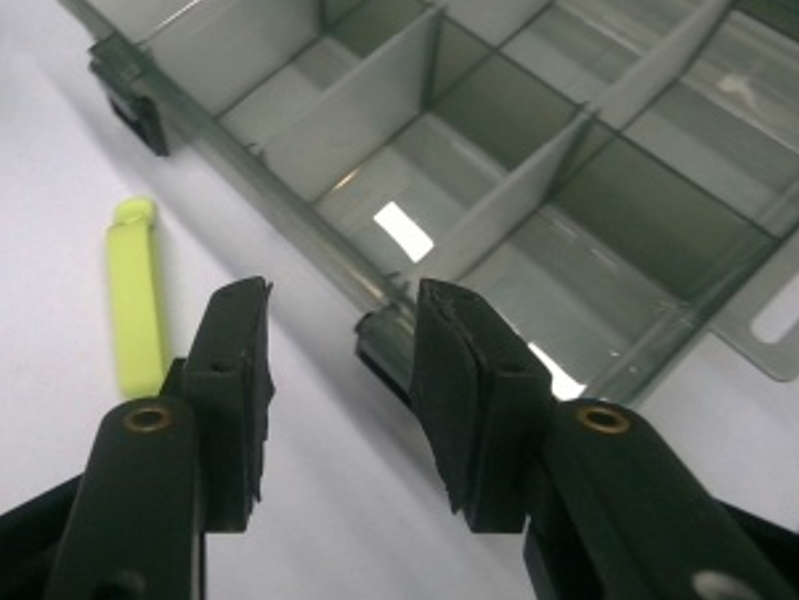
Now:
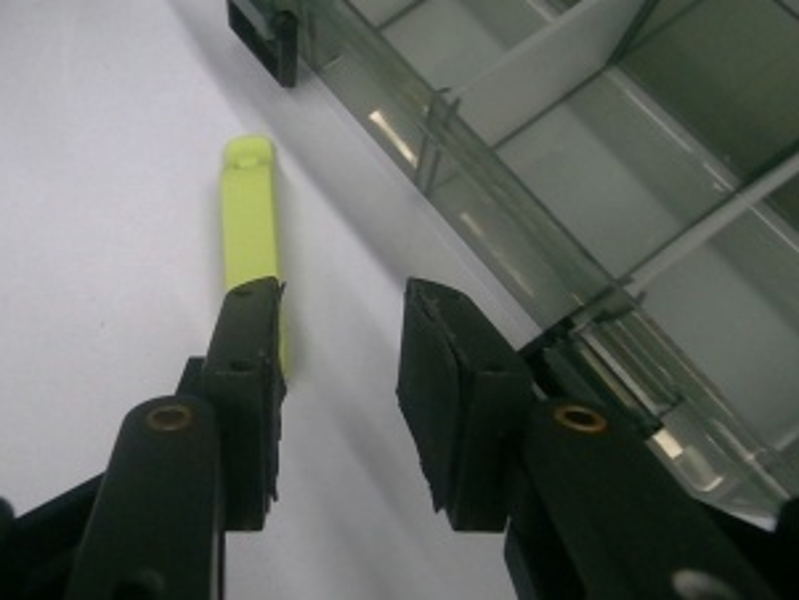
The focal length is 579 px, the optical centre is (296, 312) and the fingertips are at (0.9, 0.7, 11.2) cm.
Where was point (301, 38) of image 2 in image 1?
[164, 117]
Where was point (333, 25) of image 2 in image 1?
[179, 105]
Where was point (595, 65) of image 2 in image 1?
[408, 108]
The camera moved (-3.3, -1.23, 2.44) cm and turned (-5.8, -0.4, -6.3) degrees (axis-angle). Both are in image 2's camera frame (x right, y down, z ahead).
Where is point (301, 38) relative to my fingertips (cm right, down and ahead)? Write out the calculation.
In image 1: (164, 117)
Lens distortion: small
Corrected for the turn = (164, 117) rotated by (5.8, 0.4, 6.3) degrees = (189, 36)
Shift in x = 189 − 301 = -112 px
Pixels from centre = 189 − 296 = -107 px
Depth = (focal length × move right − pixels from centre × move ahead) / shift = (579 × (-3.3) − (-107) × 2.44) / (-112) = (-1910.7 − (-261.08)) / (-112) = -1649.62 / (-112) = 14.7 cm
Right of the camera = (x − centre x) × depth / focal length = (301 − 296) × 14.7 / 579 = 0.1 cm
Down from the camera = (y − centre y) × depth / focal length = (38 − 312) × 14.7 / 579 = -7.0 cm
Offset = (right, down, depth) − fingertips = (0.1, -7.0, 14.7) − (0.9, 0.7, 11.2) = (-0.8, -7.7, 3.5) cm
If I closed now, would that point be between the fingertips? no
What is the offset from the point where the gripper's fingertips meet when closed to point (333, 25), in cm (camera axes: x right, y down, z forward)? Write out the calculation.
In image 1: (179, 105)
Lens distortion: small
Corrected for the turn = (179, 105) rotated by (5.8, 0.4, 6.3) degrees = (206, 24)
Shift in x = 206 − 333 = -127 px
Pixels from centre = 206 − 296 = -90 px
Depth = (focal length × move right − pixels from centre × move ahead) / shift = (579 × (-3.3) − (-90) × 2.44) / (-127) = (-1910.7 − (-219.6)) / (-127) = -1691.1 / (-127) = 13.3 cm
Right of the camera = (x − centre x) × depth / focal length = (333 − 296) × 13.3 / 579 = 0.8 cm
Down from the camera = (y − centre y) × depth / focal length = (25 − 312) × 13.3 / 579 = -6.6 cm
Offset = (right, down, depth) − fingertips = (0.8, -6.6, 13.3) − (0.9, 0.7, 11.2) = (-0.1, -7.3, 2.1) cm
If I closed now, would that point be between the fingertips? no
